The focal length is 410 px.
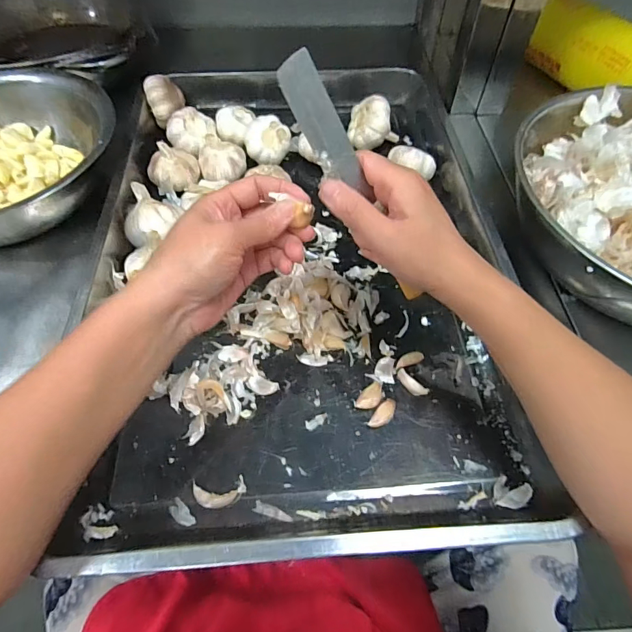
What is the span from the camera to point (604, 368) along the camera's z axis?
0.837 ft

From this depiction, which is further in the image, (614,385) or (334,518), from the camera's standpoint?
(334,518)

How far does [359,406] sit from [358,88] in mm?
503

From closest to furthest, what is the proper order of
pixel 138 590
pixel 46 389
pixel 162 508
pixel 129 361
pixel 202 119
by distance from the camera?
pixel 46 389 → pixel 129 361 → pixel 162 508 → pixel 202 119 → pixel 138 590

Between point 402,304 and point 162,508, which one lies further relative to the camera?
point 402,304

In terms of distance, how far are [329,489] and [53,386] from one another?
0.670ft

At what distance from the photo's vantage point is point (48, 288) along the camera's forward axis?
428 millimetres

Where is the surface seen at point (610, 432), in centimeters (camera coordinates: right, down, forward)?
(17.0, 6.7, 23.6)

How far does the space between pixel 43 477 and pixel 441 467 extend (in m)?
0.27

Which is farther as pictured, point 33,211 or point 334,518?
point 33,211

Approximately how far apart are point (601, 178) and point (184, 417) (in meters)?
0.44

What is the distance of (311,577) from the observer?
62.7cm

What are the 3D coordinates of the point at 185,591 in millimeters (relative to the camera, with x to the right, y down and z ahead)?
(-185, 390, 579)

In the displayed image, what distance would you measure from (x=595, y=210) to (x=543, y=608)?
489 mm

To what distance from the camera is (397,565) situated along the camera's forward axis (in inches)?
24.47

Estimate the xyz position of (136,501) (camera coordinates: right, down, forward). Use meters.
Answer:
(-0.136, 0.140, 0.308)

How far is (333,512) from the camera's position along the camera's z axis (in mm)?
306

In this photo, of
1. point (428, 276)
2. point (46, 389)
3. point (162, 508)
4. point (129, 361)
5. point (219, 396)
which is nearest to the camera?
point (46, 389)

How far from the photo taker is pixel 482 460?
32.9cm

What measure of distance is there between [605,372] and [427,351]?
0.15m

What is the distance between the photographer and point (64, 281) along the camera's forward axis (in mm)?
433

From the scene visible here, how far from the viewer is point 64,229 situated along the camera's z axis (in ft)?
1.55

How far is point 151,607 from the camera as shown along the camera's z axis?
1.791 ft
